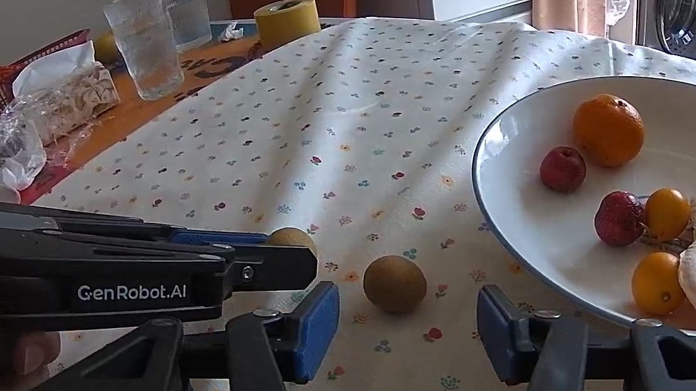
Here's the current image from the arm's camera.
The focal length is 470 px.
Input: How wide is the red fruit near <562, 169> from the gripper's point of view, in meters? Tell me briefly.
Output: A gripper closing on the red fruit near <562, 169> needs an opening of about 0.025 m.
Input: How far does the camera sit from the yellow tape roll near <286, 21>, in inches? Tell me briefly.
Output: The yellow tape roll near <286, 21> is at a depth of 21.2 in.
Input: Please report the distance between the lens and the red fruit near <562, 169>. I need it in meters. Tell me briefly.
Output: The distance from the camera to the red fruit near <562, 169> is 0.244 m.
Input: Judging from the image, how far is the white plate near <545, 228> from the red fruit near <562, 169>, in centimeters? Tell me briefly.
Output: Straight-line distance, the white plate near <545, 228> to the red fruit near <562, 169>: 3.7 cm.
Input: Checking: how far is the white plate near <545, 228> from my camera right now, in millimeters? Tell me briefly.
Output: The white plate near <545, 228> appears at a camera distance of 228 mm.
